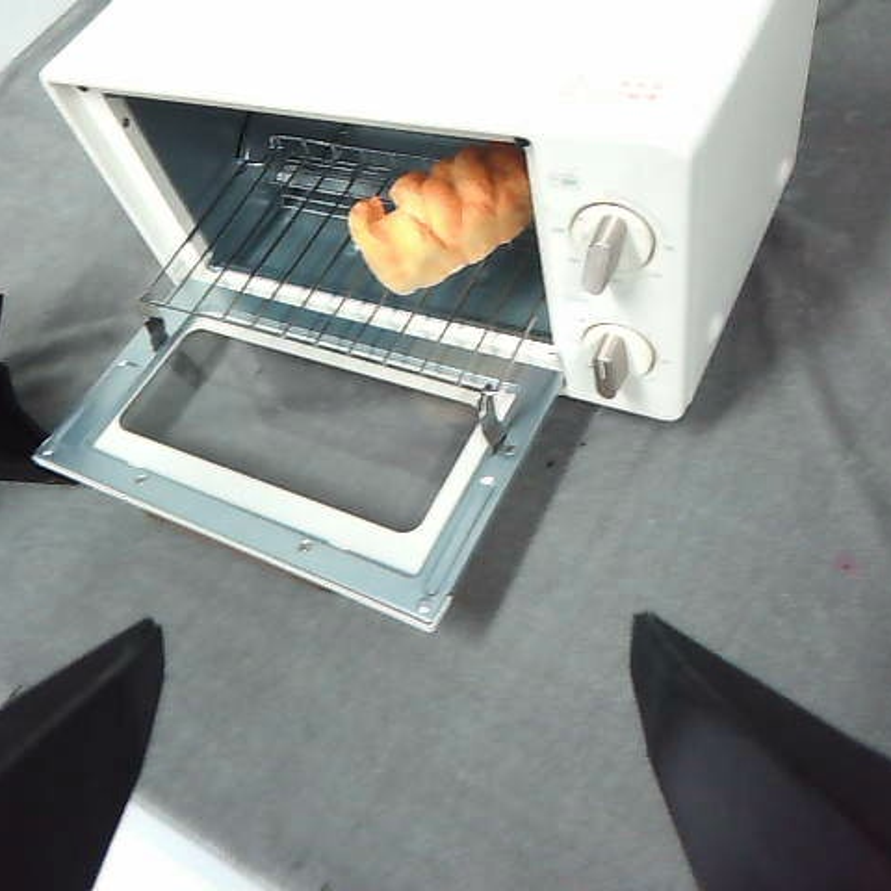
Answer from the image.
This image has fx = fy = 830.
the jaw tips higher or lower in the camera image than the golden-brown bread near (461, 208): lower
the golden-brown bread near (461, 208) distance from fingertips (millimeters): 362
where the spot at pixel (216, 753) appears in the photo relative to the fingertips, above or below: below
